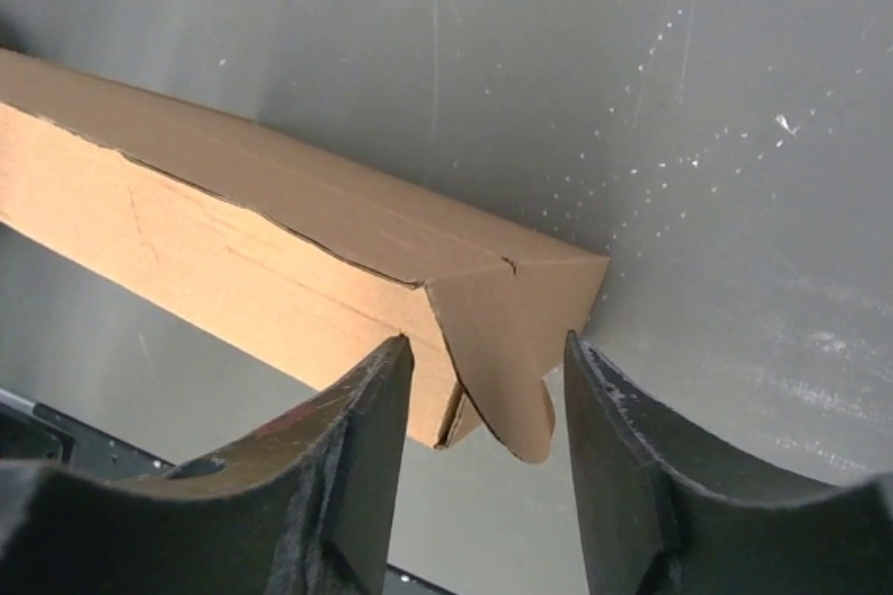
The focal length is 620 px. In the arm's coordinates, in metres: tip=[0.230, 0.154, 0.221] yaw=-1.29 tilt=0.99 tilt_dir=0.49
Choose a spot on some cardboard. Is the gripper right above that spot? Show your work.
Cardboard: at (159, 195)
Where the gripper would land: (602, 331)
Gap right in the image ≈ -0.116 m
Gap up in the image ≈ 0.046 m
Image right, in the arm's axes = (cos(yaw), sin(yaw)) = (cos(-1.29), sin(-1.29)) = (0.277, -0.961)
Image up, in the arm's axes = (-sin(yaw), cos(yaw)) = (0.961, 0.277)
Move = gap right × image right + gap up × image up = -0.116 × (0.277, -0.961) + 0.046 × (0.961, 0.277) = (0.012, 0.124) m
Goal = tip + move = (0.230, 0.154) + (0.012, 0.124) = (0.242, 0.278) m
Length of the move = √(0.012² + 0.124²) = 0.125 m
Lined up (within 0.02 m)? 0.125 ≥ 0.02, so no
